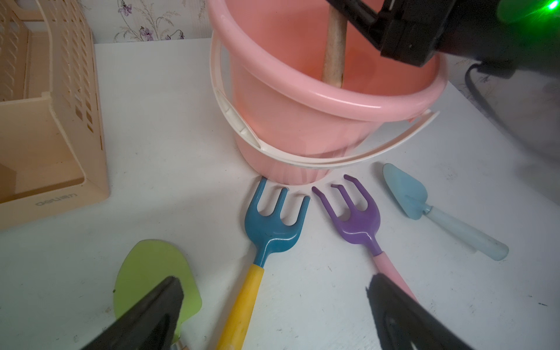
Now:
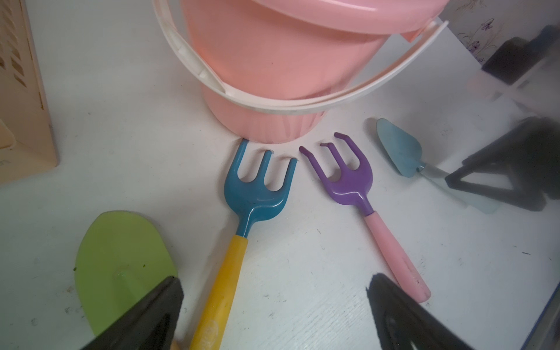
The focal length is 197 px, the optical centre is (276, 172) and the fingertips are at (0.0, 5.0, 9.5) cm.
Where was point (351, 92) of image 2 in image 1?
[360, 158]
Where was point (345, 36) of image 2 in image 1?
[356, 118]
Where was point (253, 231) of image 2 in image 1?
[269, 264]
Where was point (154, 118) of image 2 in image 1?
[189, 158]
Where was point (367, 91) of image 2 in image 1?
[373, 158]
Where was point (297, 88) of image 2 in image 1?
[314, 146]
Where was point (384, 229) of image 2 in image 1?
[392, 270]
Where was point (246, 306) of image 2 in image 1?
[260, 338]
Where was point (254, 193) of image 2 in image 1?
[271, 226]
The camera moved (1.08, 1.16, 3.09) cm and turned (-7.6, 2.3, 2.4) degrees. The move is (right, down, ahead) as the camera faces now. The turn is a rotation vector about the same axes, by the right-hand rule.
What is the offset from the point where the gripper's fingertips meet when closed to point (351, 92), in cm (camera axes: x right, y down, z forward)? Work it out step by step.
Match in image 1: (360, 158)
Lens distortion: small, but non-square pixels can throw off triangulation
Estimated depth ~ 12.7 cm
Right of the camera ~ 4.9 cm
Down from the camera ~ -4.8 cm
Offset = (right, down, depth) - fingertips = (4.9, -4.8, 12.7) - (0.0, 5.0, 9.5) = (4.9, -9.8, 3.2) cm
Between the fingers? no
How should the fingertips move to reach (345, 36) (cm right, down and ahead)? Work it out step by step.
Match in image 1: (356, 118)
Lens distortion: small
Without the rotation = (356, 118) rotated by (7.6, -2.3, -2.4) degrees = (348, 86)
Disparity in y = 86 - 36 = 50 px
Pixels from centre = 86 - 172 = -86 px
Depth = (focal length * move down - pixels from centre * move ahead) / disparity = (197 * 1.16 - (-86) * 3.09) / 50 = (228.52 - (-265.74)) / 50 = 494.26 / 50 = 9.9 cm
Right of the camera ~ 3.5 cm
Down from the camera ~ -6.4 cm
Offset = (right, down, depth) - fingertips = (3.5, -6.4, 9.9) - (0.0, 5.0, 9.5) = (3.5, -11.4, 0.4) cm
Between the fingers? no
